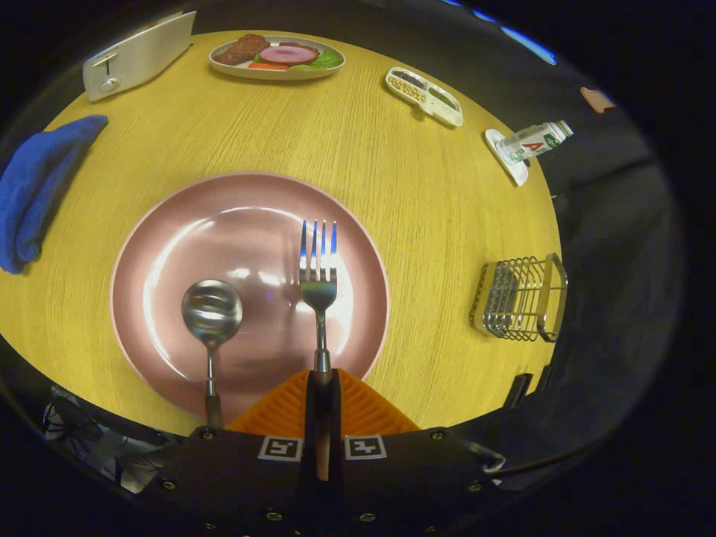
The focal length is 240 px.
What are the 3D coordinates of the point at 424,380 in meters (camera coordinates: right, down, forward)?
(0.078, 0.142, 0.240)

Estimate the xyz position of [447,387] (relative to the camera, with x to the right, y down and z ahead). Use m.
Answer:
(0.116, 0.166, 0.256)

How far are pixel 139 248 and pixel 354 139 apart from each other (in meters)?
0.244

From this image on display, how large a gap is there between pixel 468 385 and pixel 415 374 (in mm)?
115

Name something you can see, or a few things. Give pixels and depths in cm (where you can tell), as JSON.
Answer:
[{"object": "blue cloth", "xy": [34, 190]}, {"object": "pink plate", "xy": [164, 247], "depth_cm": 13.5}, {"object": "steel spoon", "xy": [211, 314], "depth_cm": 13.8}, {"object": "wire cutlery holder", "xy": [520, 300]}, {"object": "steel fork", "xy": [318, 283], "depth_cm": 15.0}, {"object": "coaster", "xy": [517, 173], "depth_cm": 42.3}]

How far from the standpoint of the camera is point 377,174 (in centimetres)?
24.6

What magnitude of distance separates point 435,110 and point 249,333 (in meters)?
0.465

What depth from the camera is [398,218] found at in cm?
24.9

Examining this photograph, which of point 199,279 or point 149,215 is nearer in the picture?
point 149,215

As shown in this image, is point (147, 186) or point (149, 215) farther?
point (147, 186)

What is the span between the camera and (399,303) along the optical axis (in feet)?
0.773

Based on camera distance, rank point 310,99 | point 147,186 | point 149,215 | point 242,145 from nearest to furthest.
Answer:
point 149,215 < point 147,186 < point 242,145 < point 310,99

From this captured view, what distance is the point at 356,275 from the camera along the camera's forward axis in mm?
199

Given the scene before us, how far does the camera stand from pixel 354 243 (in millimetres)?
195

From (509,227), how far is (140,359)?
0.512 m

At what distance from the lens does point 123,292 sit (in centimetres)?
10.8

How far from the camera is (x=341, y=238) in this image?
7.68 inches

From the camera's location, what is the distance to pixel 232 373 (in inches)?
5.88
